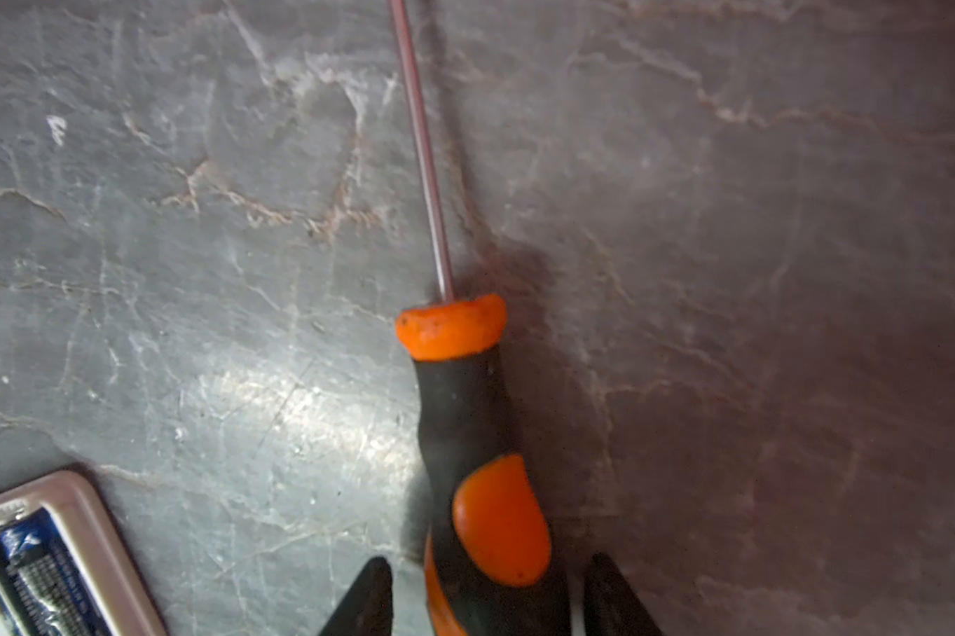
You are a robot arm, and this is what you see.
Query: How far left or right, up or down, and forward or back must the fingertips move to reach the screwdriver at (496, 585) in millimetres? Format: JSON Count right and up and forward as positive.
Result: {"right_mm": 4, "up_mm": 14, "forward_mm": -10}
